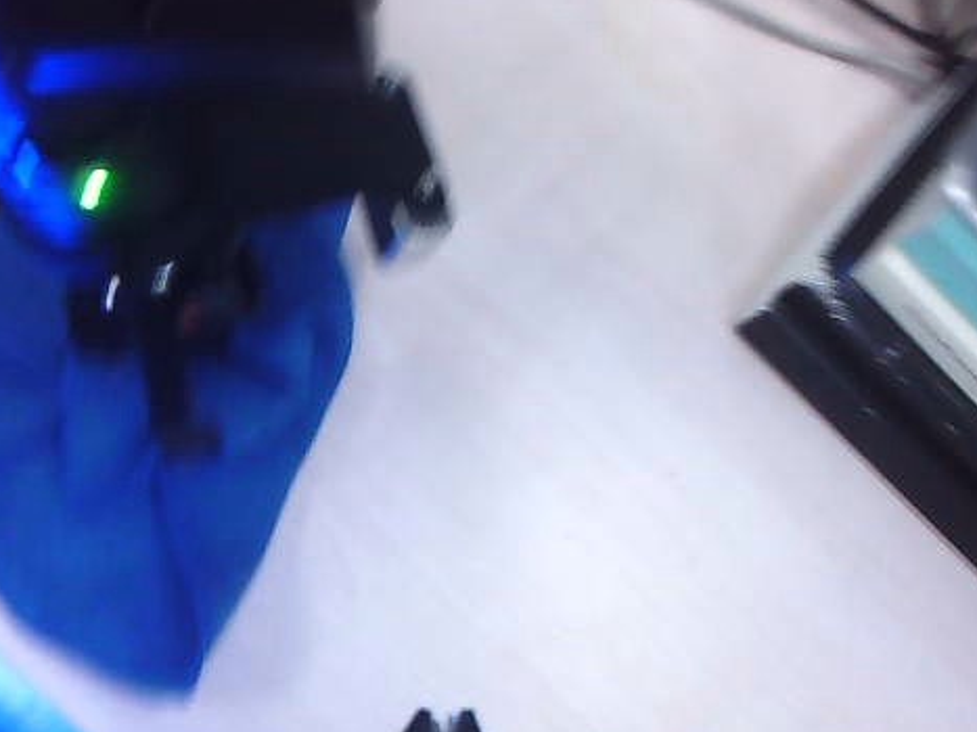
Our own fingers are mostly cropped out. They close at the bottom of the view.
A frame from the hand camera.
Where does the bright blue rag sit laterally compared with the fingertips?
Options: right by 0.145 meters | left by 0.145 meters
left by 0.145 meters

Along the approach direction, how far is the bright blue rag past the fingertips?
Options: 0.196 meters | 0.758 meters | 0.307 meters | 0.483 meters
0.196 meters

